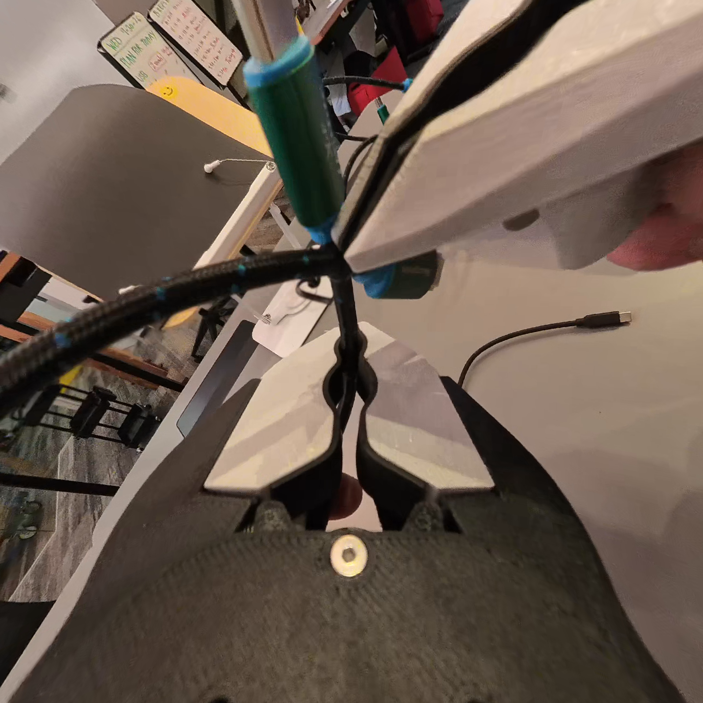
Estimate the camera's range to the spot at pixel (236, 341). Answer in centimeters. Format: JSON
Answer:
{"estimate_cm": 61.7}
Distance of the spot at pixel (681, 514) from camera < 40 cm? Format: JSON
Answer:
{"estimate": true}
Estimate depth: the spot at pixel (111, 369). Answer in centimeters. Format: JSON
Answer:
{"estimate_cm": 232.3}
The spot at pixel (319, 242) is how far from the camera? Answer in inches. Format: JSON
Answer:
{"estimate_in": 2.8}
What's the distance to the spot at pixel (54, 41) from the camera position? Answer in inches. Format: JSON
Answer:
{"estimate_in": 116.9}
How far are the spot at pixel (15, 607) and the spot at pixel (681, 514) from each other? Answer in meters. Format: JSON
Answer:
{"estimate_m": 1.217}
